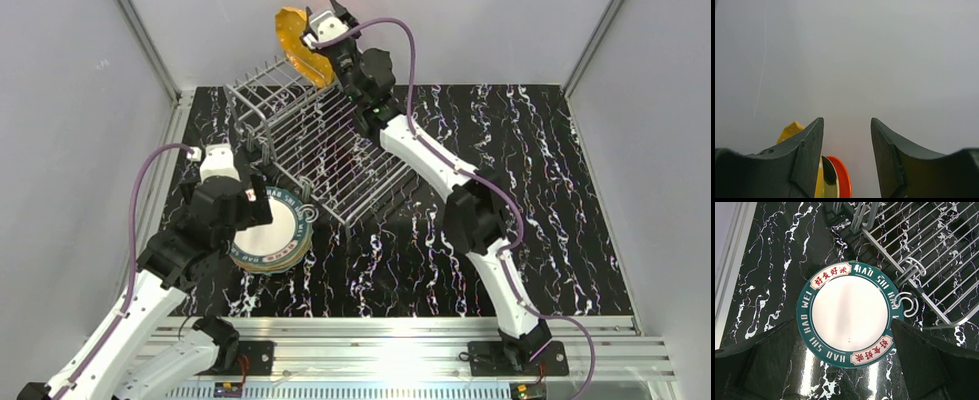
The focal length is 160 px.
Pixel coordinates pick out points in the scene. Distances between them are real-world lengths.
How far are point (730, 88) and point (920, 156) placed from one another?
0.537 metres

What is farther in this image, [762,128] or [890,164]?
[762,128]

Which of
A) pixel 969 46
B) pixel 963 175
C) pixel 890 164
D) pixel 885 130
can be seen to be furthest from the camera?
pixel 969 46

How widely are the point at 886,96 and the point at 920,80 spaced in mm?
74

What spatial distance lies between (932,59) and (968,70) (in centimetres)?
7.1

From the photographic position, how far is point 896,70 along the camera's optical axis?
0.343 metres

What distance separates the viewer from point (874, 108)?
1.179 feet

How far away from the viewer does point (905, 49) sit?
0.336m

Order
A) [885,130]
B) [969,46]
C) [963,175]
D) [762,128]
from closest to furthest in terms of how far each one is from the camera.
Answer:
[963,175], [885,130], [969,46], [762,128]

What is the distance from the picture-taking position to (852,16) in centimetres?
35.7

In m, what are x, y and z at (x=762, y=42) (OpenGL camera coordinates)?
(-0.215, 0.142, -0.411)

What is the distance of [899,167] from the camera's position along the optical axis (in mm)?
66

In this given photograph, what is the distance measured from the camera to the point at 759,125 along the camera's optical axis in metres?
0.449

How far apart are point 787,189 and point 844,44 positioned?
0.337m

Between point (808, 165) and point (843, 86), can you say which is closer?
point (808, 165)

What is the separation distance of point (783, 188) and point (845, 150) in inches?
13.35

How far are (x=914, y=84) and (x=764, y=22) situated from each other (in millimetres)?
386

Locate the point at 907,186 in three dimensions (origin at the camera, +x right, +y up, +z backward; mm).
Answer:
(24, -34, -62)

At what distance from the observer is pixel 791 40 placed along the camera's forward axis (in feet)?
1.278

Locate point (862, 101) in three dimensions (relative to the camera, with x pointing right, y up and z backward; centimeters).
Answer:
(3.4, -0.5, -36.5)

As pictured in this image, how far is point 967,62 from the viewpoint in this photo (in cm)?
31.3

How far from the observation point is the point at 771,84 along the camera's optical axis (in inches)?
16.53
